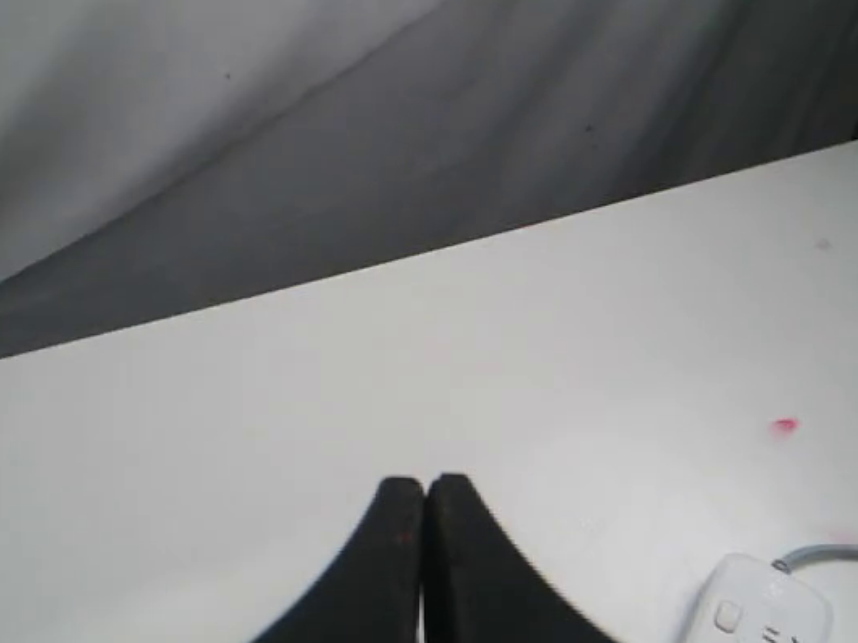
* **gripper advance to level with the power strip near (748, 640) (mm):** 295
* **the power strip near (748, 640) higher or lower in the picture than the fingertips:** lower
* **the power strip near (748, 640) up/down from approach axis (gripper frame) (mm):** down 263
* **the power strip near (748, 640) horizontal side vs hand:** right
